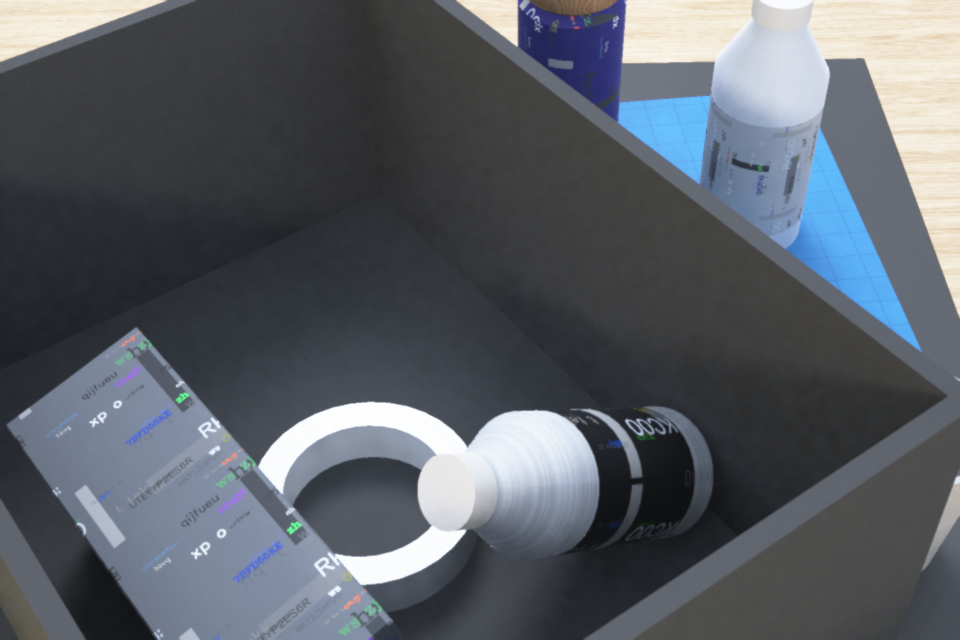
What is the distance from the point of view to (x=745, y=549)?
436 millimetres

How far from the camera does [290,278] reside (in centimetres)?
76.9

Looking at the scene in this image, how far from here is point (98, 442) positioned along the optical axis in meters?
0.566

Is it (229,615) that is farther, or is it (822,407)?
(822,407)

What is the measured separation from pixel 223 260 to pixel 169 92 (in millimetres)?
120

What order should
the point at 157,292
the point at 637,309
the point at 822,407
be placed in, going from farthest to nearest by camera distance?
the point at 157,292, the point at 637,309, the point at 822,407

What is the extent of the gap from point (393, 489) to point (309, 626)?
17.7cm

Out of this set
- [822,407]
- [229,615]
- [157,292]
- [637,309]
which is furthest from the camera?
[157,292]

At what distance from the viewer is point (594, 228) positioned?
2.063 ft

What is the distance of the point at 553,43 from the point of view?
0.761 m

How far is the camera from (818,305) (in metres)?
0.518

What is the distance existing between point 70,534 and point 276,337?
15.2 centimetres

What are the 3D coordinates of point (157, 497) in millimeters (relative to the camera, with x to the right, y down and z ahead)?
(-126, 69, 541)

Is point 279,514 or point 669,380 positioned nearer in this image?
point 279,514

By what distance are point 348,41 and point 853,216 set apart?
1.008 feet

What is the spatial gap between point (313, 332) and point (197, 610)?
254mm

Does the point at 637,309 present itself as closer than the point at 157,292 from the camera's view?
Yes

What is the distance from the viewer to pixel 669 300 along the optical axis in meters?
0.603

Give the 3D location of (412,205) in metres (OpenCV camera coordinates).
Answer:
(-0.038, -0.065, 0.784)

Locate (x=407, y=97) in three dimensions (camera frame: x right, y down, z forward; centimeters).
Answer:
(-3.8, -11.7, 72.9)

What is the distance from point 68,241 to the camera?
2.300ft

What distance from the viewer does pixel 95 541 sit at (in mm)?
536

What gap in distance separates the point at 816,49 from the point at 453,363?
24.7 cm
